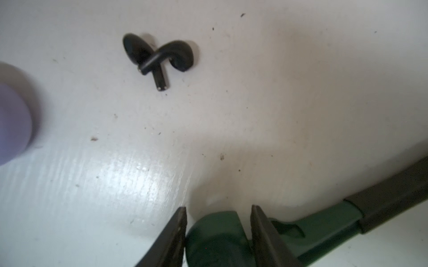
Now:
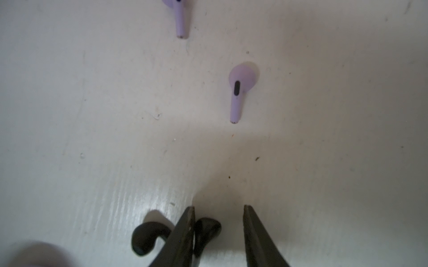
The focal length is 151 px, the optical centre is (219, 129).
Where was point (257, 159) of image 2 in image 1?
[242, 17]
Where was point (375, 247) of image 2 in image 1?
[338, 123]
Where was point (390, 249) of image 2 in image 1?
[350, 128]
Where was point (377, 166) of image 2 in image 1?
[351, 48]
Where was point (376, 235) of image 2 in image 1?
[340, 113]
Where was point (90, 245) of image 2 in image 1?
[58, 70]
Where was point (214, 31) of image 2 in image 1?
out of view
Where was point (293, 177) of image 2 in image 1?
[274, 43]
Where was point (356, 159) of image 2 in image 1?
[334, 37]
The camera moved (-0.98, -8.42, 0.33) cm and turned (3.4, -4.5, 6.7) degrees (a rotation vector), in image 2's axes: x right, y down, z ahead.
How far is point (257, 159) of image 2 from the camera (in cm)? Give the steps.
Match in image 1: (242, 17)
Lens distortion: small, but non-square pixels can throw off triangulation
Depth by eye ~ 10.0 cm
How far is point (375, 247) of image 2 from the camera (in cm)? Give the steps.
Match in image 1: (338, 123)
Lens distortion: small, but non-square pixels can throw off triangulation
Depth by eye ~ 10.3 cm
